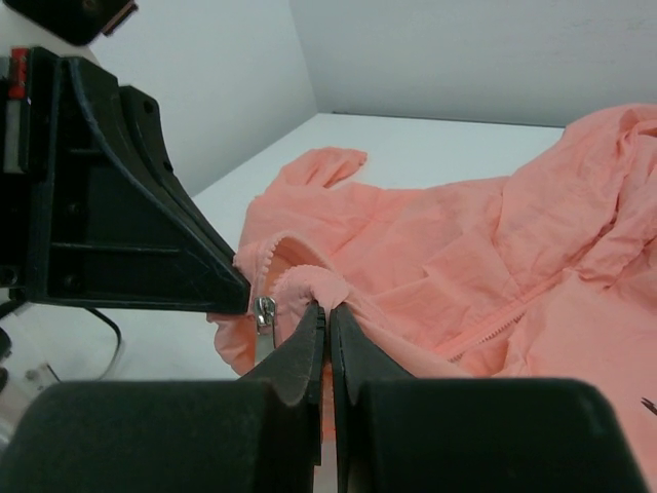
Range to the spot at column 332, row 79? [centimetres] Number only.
95.7
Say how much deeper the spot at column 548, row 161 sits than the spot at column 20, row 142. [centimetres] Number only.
34.1
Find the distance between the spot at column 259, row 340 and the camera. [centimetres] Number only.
16.8
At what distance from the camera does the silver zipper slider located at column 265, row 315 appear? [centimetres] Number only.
16.4
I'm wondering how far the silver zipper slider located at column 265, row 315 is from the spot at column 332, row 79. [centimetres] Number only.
90.3
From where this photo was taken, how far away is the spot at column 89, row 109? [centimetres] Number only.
16.2
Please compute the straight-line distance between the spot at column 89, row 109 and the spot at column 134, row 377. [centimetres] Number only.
35.1
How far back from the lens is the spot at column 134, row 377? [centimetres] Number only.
43.1
